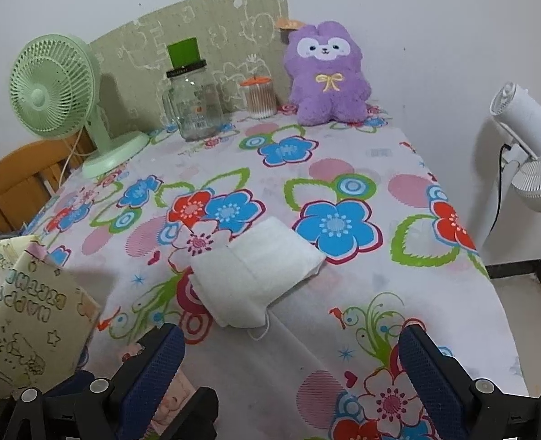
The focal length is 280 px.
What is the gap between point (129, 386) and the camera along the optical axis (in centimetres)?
6.7

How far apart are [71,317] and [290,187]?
25.7 cm

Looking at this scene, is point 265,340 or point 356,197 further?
point 356,197

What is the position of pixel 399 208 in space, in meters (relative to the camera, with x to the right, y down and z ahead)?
(0.126, -0.013, 0.253)

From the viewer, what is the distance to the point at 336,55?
405 mm

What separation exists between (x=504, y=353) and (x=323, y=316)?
137mm

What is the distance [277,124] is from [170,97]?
198 millimetres

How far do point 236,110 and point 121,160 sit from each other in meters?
0.268

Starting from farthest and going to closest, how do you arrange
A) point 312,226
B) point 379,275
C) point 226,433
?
1. point 312,226
2. point 379,275
3. point 226,433

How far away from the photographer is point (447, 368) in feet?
0.225

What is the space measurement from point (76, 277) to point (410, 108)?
682 millimetres

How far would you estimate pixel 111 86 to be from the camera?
21.68 inches

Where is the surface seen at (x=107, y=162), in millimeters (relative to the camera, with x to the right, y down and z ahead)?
(-330, -124, 492)

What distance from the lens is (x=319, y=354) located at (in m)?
0.160

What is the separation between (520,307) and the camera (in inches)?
30.01

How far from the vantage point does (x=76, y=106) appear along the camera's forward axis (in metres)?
0.378

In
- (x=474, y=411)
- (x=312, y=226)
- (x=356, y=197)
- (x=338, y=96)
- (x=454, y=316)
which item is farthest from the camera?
(x=338, y=96)

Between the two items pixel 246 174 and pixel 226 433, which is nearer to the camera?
pixel 226 433

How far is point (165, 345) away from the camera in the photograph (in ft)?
0.307

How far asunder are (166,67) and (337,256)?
565 millimetres

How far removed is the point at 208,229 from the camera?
279 millimetres

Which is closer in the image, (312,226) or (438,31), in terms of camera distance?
(312,226)

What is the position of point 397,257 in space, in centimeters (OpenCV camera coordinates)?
(10.2, 2.9, 20.9)
